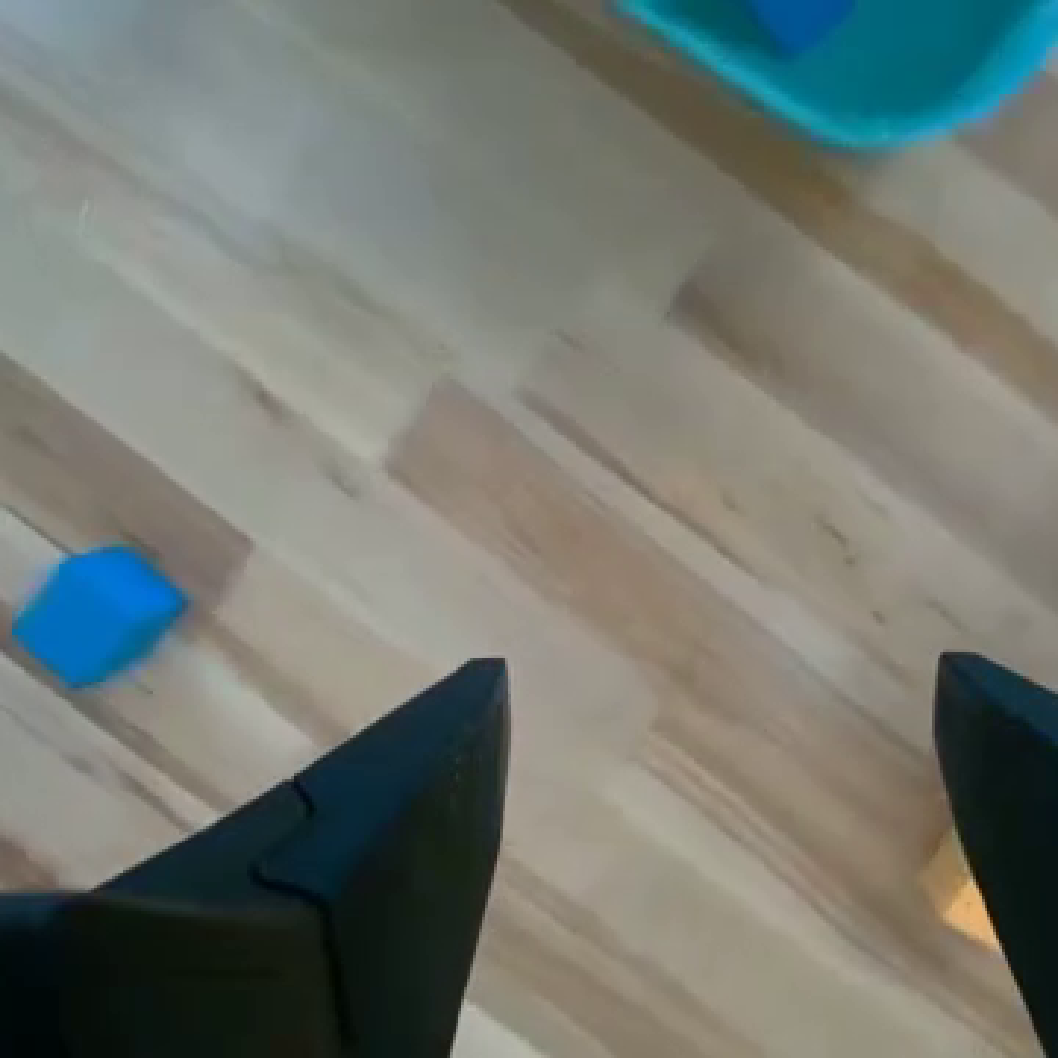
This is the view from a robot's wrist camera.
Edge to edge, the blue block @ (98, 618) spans 36 mm.
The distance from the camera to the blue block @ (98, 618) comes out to 287 mm.
